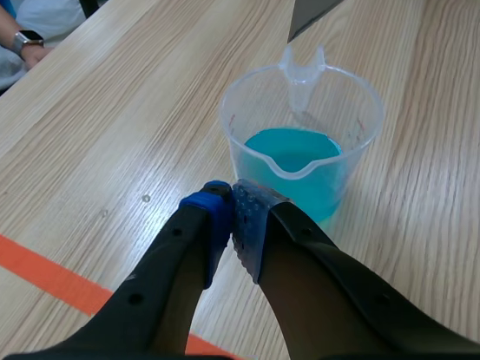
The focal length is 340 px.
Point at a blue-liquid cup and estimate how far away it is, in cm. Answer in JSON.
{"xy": [301, 124], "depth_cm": 25.9}
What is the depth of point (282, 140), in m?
0.263
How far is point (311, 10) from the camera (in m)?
0.140
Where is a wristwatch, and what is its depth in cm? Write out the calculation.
Location: (25, 37)
Edges: (12, 45), (39, 34)
Span in pixels = sqrt((39 - 12)^2 + (45 - 34)^2) = 29 px
Real span: about 5.7 cm
Distance from the camera = focal length * real span / span in pixels = 340 * 5.7 / 29 = 66.8 cm
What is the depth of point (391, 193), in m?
0.258
